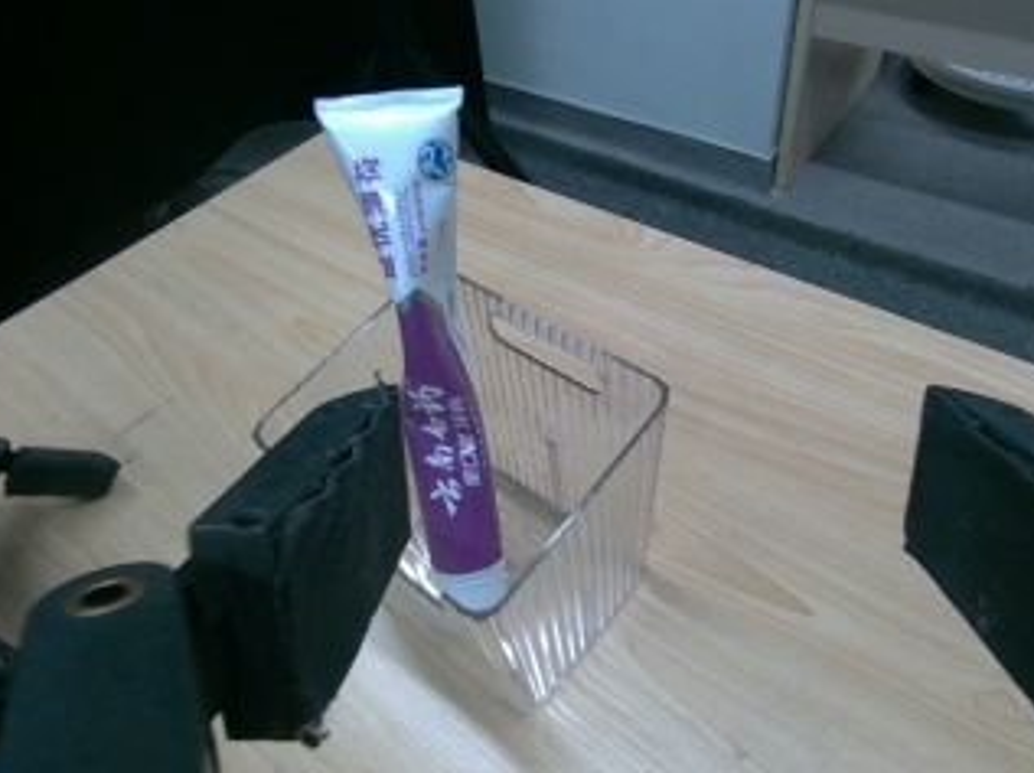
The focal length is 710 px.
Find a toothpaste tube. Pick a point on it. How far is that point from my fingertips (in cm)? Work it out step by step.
Where the fingertips would meet: at (655, 422), depth ≈ 11.2 cm
Toothpaste tube: at (389, 128), depth ≈ 21.9 cm
Forward = object depth - fingertip depth = 21.9 - 11.2 = 10.7 cm
Right of the fingertips ≈ -7.4 cm
Down from the fingertips ≈ -8.5 cm
Straight-line distance = √(forward² + right² + down²) = √(10.7² + (-7.4)² + (-8.5)²) = 15.5 cm
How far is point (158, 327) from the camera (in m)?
0.424
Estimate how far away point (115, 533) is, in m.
0.332
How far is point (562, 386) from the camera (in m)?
0.259
